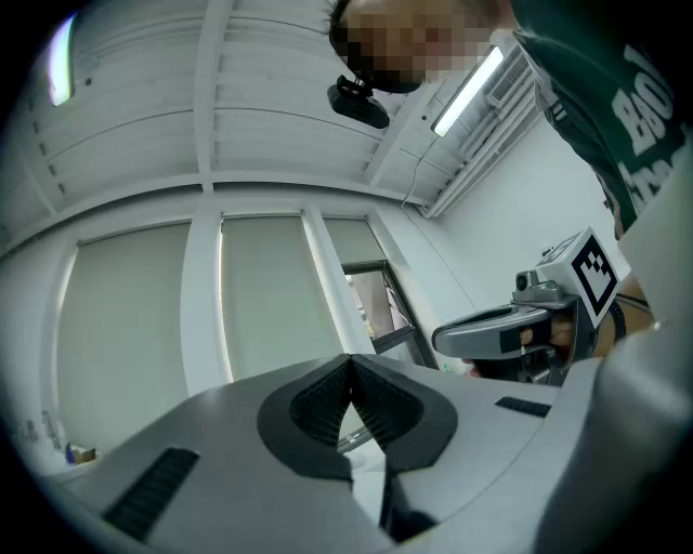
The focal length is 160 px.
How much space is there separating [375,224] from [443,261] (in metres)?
0.969

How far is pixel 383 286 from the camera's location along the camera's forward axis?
1783mm

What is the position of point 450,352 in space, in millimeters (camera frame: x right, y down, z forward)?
(91, 66, 123)

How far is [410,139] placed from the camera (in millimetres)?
1405

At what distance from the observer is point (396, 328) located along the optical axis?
1.684 metres

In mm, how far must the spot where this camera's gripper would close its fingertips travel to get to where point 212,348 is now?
945

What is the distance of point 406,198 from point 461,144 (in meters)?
1.118

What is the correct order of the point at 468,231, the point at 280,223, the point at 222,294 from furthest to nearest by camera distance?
the point at 468,231, the point at 280,223, the point at 222,294

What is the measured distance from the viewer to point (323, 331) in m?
1.097

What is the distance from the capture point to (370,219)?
6.145ft

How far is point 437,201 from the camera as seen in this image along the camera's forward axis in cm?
206.1

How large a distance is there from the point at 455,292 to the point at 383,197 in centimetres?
151.3

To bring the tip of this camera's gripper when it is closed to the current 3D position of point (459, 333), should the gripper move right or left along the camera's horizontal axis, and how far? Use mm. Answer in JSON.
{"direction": "right", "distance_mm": 86}

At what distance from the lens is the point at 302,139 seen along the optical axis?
1.137 m

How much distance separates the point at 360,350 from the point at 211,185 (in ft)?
5.511

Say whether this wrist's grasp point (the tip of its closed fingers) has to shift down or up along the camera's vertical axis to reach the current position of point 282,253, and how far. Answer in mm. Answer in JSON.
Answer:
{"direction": "up", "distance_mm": 245}

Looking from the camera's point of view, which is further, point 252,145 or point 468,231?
point 468,231

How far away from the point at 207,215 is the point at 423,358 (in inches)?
90.28

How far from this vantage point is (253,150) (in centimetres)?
106.1

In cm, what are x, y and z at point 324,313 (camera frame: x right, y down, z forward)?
(-16.8, 26.3, 116.8)

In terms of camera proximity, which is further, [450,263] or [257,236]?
[450,263]

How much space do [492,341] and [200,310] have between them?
1.119m

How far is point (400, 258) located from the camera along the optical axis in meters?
1.606

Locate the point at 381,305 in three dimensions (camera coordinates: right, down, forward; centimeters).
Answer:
(37.5, 31.1, 174.9)

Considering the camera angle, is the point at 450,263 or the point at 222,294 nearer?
the point at 222,294

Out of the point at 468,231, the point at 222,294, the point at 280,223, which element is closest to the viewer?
the point at 222,294

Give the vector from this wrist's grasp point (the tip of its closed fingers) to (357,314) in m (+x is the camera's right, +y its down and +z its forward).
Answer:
(0.061, 0.189, 0.939)
